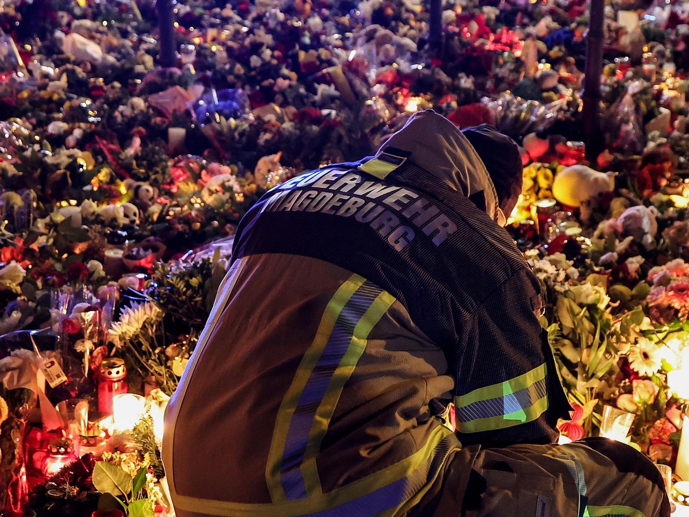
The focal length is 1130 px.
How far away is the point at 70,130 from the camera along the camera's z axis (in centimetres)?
729

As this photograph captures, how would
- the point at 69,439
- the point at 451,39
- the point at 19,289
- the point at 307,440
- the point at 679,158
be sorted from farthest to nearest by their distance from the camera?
1. the point at 451,39
2. the point at 679,158
3. the point at 19,289
4. the point at 69,439
5. the point at 307,440

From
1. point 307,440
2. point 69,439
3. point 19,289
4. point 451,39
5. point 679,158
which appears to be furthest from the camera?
point 451,39

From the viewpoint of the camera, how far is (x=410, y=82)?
8.15m

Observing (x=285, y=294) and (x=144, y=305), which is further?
(x=144, y=305)

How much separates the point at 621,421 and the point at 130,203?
3.28 m

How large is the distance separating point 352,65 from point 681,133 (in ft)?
8.01

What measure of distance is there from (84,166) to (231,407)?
4281 mm

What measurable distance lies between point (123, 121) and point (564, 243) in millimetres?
3442

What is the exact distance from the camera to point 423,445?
2.68m

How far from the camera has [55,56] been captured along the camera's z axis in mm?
9114

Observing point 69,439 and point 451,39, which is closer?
point 69,439

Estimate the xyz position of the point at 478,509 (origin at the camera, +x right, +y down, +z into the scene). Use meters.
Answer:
(0.31, 0.58, 2.63)

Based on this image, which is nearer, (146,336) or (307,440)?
(307,440)

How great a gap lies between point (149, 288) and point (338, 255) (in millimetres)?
2203

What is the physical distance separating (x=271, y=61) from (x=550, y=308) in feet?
16.1

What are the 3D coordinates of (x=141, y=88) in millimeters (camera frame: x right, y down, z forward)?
(-1432, -1201, 8014)

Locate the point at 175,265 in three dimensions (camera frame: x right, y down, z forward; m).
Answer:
(-0.74, 0.03, 4.95)

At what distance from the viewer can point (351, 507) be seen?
258 centimetres

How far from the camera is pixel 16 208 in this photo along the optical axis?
5954mm

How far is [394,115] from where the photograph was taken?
7444mm

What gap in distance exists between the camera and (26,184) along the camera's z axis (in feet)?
21.5

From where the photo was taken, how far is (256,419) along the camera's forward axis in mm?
2585
